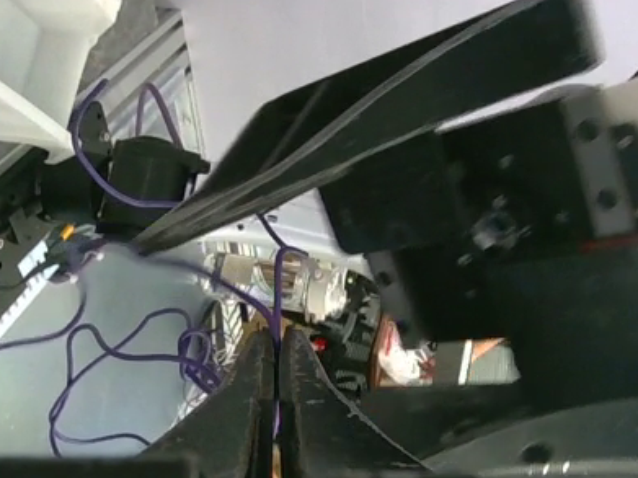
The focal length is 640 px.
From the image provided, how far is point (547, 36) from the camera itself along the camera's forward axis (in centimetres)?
15.7

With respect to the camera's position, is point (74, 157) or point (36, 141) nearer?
point (36, 141)

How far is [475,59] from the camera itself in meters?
0.162

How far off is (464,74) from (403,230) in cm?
6.4

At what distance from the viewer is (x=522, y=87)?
162mm

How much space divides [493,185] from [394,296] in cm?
5.7

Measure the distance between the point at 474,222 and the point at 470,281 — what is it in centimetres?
2.2

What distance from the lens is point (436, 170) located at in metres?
0.200

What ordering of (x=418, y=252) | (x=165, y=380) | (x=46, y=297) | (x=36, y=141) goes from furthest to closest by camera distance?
(x=165, y=380), (x=46, y=297), (x=36, y=141), (x=418, y=252)

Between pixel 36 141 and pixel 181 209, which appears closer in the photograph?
pixel 181 209

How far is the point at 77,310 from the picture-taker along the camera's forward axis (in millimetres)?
633

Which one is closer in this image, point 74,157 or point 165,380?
point 74,157

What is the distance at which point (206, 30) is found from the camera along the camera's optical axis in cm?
77.2

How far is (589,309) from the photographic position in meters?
0.190

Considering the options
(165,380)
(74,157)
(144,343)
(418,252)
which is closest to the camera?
(418,252)

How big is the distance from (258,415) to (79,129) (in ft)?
1.782

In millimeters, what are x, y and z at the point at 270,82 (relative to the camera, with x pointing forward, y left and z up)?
(798, 61, 194)

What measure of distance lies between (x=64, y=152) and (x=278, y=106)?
36.3 cm

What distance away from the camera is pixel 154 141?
1.677 feet

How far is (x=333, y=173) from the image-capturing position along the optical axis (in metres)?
0.168

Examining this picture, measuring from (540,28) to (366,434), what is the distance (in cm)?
11.5

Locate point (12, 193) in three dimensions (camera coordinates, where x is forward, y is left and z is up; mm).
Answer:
(509, 250, 37)

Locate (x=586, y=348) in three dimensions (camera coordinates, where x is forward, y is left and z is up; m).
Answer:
(0.194, -0.080, -0.033)
